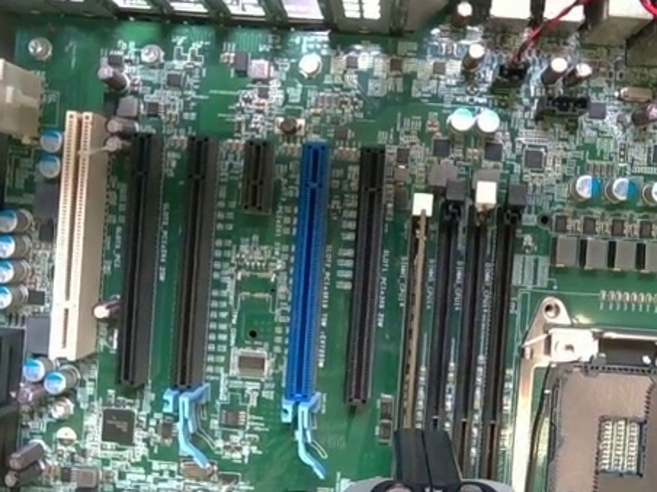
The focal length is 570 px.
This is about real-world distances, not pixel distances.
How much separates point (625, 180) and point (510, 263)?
0.049 metres

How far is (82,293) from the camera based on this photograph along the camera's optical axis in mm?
207

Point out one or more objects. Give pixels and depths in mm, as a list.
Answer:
- motherboard (252,457): 214 mm
- ram (419,311): 205 mm
- open CPU socket (627,428): 198 mm

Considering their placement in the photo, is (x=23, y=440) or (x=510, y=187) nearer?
(x=510, y=187)

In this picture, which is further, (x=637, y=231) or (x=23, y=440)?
(x=23, y=440)

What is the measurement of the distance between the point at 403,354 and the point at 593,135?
4.16 inches

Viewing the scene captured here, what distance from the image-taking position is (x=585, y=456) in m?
0.200

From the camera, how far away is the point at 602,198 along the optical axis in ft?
0.652

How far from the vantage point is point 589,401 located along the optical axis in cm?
19.9

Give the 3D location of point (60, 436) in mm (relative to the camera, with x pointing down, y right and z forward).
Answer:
(70, -99, 221)

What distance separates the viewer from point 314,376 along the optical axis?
0.689 ft

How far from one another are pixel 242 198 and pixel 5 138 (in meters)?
0.094

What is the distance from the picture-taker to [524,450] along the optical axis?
0.664ft

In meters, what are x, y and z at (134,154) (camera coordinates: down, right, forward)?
(-0.032, -0.068, 0.207)

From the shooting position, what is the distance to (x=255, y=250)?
213mm

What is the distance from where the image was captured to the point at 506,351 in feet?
0.668

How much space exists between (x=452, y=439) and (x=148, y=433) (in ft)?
0.366

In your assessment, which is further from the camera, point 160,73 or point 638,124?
point 160,73
